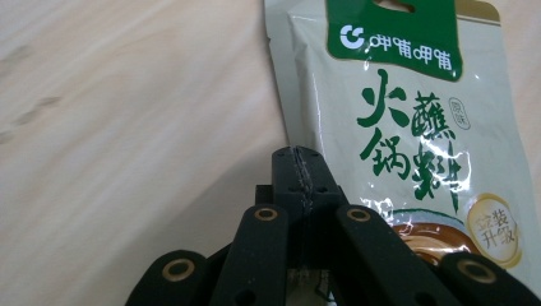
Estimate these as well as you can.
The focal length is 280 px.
Prompt: Depth estimate for the point at (x=81, y=235), please.
Response: 10.5cm

Prompt: How far is the point at (x=225, y=74) from me, looking through this camera?
Response: 12.7cm

Prompt: Estimate the camera's range to the point at (x=64, y=69).
Response: 11.8cm

